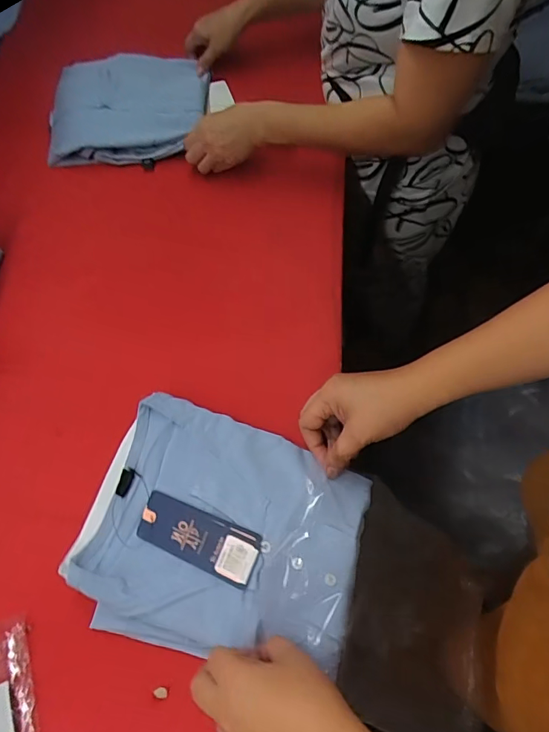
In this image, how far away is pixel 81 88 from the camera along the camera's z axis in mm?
742

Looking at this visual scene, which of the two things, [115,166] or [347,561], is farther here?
[115,166]

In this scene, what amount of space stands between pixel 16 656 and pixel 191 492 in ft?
0.706

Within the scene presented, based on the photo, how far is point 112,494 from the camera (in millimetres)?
455

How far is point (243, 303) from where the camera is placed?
2.088 ft

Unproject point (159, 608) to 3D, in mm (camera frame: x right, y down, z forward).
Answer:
(-107, 226, 427)

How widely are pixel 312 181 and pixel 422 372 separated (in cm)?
36.8

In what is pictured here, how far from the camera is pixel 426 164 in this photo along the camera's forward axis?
68.6 cm

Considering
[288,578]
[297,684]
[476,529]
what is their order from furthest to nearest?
[476,529], [288,578], [297,684]

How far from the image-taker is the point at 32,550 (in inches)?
18.81

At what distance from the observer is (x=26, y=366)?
58.1 cm

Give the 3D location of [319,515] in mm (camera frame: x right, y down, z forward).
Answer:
(43, 143, 437)

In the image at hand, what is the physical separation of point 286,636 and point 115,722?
171 mm

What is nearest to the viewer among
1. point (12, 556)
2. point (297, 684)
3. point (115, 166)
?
point (297, 684)

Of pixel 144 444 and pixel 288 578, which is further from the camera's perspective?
pixel 144 444

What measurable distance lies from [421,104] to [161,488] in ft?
1.742

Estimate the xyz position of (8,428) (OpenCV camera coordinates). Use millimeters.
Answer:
(-319, 74, 549)

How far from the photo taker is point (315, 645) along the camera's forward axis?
0.402 m

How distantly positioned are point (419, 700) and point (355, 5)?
76.6 centimetres

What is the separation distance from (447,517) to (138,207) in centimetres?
90.2

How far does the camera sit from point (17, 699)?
1.362 feet

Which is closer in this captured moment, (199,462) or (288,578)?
(288,578)

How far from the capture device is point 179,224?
652mm
